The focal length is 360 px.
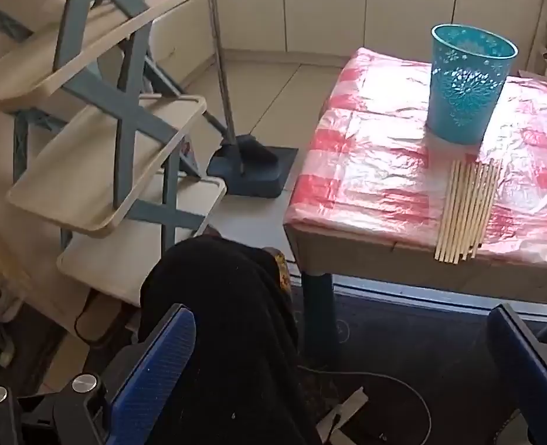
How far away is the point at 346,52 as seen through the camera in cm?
148.6

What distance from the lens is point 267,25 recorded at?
4.961 feet

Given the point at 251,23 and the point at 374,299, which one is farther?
the point at 251,23

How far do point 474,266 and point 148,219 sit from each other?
1.278ft

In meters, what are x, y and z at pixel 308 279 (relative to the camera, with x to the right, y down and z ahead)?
(0.050, 0.082, 0.515)

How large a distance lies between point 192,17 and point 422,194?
143.7 centimetres

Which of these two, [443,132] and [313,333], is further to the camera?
[313,333]

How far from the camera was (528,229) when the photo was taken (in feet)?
1.198

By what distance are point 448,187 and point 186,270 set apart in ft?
1.104

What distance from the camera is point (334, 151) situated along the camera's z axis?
49.4 cm

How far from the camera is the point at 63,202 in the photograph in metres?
0.387

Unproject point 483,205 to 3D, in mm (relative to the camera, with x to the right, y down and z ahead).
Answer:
(264, -20, 401)

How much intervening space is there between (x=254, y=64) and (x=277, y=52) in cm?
13.2

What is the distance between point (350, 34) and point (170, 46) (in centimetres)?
77.9

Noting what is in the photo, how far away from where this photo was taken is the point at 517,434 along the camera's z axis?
17.73 inches

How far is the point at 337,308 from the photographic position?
78.6 centimetres

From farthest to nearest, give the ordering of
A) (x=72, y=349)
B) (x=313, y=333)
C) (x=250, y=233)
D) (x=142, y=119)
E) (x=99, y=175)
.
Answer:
1. (x=250, y=233)
2. (x=72, y=349)
3. (x=313, y=333)
4. (x=99, y=175)
5. (x=142, y=119)

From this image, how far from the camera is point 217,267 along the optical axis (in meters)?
0.308

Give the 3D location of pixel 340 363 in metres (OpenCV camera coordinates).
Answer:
(0.129, 0.293, 0.700)

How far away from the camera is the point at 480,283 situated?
0.389 m

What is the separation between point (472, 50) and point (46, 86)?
0.577m

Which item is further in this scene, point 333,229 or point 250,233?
point 250,233

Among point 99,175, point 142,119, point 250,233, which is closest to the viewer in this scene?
point 142,119
